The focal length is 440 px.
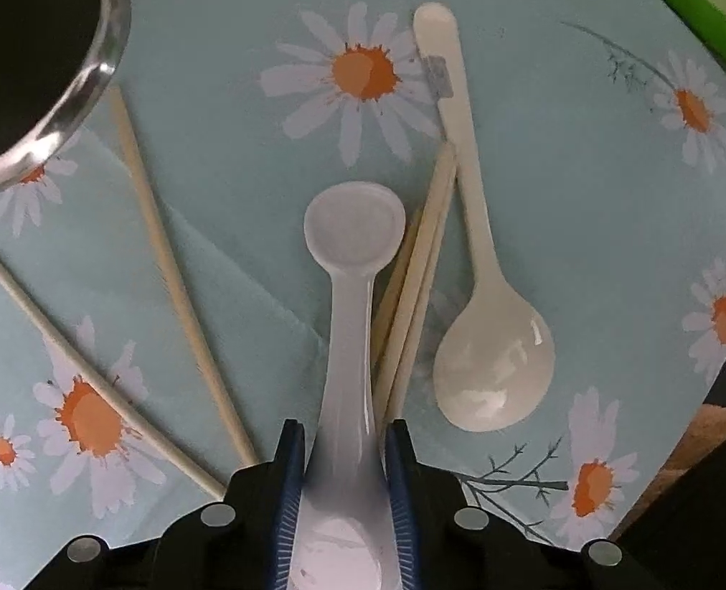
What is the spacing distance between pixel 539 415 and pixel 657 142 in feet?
0.416

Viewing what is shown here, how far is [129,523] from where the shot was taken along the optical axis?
131 mm

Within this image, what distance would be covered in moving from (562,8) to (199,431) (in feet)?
0.736

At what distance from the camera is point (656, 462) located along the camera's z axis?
0.147 metres

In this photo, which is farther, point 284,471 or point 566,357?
point 566,357

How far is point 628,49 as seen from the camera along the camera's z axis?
0.505ft

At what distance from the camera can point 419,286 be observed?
0.136m

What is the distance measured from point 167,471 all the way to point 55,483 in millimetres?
53

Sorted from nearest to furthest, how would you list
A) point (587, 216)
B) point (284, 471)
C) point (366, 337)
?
1. point (284, 471)
2. point (366, 337)
3. point (587, 216)

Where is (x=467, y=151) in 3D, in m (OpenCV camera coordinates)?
(0.036, -0.050, 0.144)

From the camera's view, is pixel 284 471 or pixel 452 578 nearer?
pixel 452 578

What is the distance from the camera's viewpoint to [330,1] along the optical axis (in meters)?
0.144

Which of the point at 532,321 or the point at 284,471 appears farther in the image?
the point at 532,321

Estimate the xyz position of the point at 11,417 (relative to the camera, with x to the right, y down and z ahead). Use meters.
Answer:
(-0.139, 0.046, 0.129)

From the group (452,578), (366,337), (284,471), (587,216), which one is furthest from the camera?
(587,216)

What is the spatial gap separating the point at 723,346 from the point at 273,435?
0.196 m

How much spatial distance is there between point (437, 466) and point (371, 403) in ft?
0.127

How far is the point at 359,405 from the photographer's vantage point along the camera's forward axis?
4.78 inches

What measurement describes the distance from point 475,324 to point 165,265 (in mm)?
101

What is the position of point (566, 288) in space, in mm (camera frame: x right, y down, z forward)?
(72, -3, 146)

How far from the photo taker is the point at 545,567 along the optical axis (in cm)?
6.7

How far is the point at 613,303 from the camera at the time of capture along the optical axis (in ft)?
0.484

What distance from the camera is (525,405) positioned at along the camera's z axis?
0.138 meters
